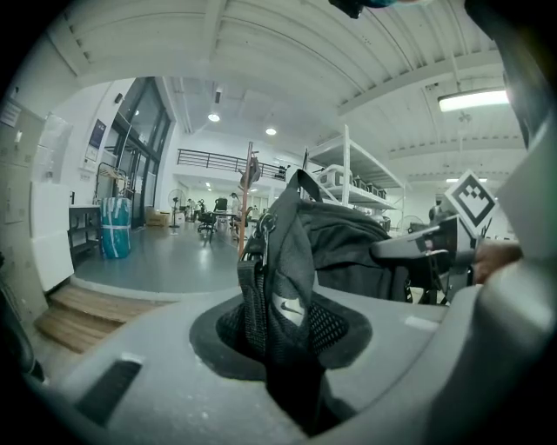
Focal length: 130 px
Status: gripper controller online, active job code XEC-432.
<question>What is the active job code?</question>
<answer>XEC-432</answer>
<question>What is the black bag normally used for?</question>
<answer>Carrying belongings</answer>
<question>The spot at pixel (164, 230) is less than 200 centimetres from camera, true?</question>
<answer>No.</answer>
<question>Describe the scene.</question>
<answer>A fisheye view shows a black bag with a white swoosh logo close to the camera, with a black-and-white patterned marker to its right. Behind it is a large, bright room with white shelving, a teal-wrapped cylindrical object, tall dark-framed windows and a railing along an upper level. Wooden steps are on the left, and lights hang from the white ceiling.</answer>
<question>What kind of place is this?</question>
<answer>It is a large indoor workspace with a high white ceiling and a smooth grey floor.</answer>
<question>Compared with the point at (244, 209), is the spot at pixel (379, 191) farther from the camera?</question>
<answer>Yes.</answer>
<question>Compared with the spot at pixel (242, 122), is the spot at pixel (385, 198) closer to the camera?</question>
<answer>Yes.</answer>
